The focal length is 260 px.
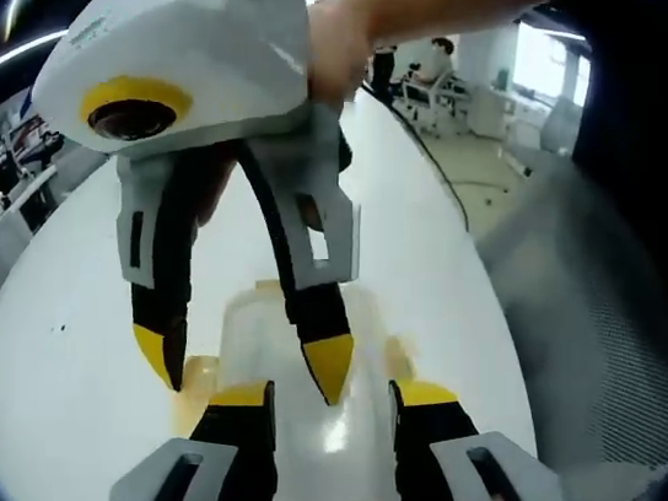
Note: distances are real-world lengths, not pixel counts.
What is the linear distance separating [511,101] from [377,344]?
130.46 inches

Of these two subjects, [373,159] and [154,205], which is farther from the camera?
[373,159]

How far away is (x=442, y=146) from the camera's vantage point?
2598 mm

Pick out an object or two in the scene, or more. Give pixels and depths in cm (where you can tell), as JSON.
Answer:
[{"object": "yellow latch", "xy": [399, 357], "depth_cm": 21.4}, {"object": "grey mesh chair", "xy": [601, 321]}, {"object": "clear plastic food container", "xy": [253, 321]}, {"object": "white table", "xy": [54, 370]}]

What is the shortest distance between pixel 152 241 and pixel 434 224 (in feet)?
1.115

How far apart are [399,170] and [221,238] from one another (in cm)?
33.6

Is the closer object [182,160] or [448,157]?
[182,160]

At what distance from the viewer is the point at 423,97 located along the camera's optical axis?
2.335 metres

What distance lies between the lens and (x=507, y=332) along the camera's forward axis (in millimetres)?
222

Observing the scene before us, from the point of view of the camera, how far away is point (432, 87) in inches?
87.21

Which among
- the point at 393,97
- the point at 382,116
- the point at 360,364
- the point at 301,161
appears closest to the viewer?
the point at 301,161

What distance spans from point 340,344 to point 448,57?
11.268 feet

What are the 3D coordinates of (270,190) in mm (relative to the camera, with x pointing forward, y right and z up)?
(88, -22, 21)

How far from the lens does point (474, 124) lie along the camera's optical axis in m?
2.952

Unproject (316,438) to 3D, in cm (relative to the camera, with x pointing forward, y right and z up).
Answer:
(16.3, -1.4, -14.6)

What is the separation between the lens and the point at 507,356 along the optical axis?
20.2cm

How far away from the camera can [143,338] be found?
97 mm

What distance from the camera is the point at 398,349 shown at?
0.220 meters
